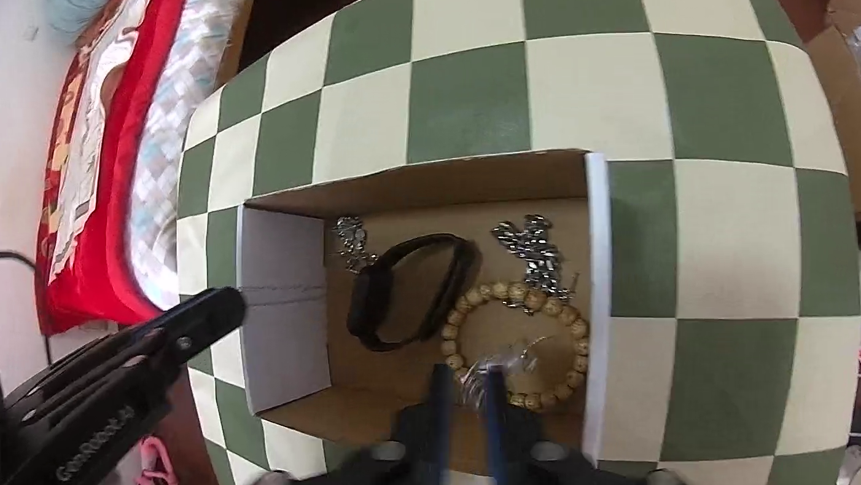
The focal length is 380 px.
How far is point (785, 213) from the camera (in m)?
0.138
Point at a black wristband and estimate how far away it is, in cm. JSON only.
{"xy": [374, 282], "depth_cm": 19.0}
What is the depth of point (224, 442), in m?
0.296
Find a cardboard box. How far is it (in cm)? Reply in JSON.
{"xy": [309, 374], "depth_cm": 21.5}
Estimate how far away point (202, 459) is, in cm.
108.7
